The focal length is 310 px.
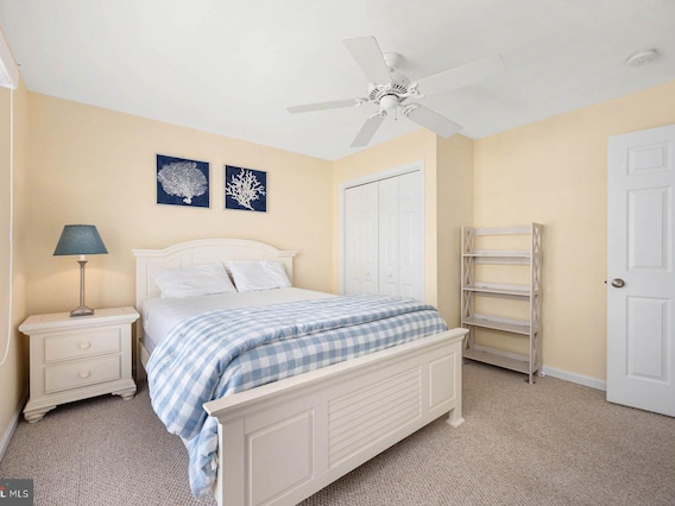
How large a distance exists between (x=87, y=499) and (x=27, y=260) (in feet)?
6.40

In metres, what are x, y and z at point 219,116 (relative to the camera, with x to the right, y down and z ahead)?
(-1.12, -1.28, 2.94)

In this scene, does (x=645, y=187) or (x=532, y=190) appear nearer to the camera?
(x=645, y=187)

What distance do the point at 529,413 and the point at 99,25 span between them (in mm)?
3708

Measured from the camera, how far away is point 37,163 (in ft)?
8.13

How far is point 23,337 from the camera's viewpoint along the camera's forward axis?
229 centimetres

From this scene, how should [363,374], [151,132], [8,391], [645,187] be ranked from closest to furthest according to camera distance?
[363,374] < [8,391] < [645,187] < [151,132]

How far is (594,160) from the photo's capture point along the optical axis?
9.06 ft

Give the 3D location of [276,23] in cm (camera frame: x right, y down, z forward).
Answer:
(-34, -128, 175)

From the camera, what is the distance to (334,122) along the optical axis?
3.09m

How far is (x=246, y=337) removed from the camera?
135cm

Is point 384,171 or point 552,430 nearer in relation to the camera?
point 552,430

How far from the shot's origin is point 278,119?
3000 millimetres

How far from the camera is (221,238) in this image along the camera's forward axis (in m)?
3.40

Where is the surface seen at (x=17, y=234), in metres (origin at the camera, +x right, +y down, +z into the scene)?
(-2.22, -0.13, 2.14)

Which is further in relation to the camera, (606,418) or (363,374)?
(606,418)

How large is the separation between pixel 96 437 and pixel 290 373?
152 cm

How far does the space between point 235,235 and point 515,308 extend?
120 inches

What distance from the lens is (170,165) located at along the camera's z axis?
3.09 meters

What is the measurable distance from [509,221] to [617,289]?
1.09 m

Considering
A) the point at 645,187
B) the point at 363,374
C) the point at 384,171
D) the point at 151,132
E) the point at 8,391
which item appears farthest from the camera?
the point at 384,171

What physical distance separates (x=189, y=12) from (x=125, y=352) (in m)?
2.34

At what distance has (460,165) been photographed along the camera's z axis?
11.3 feet
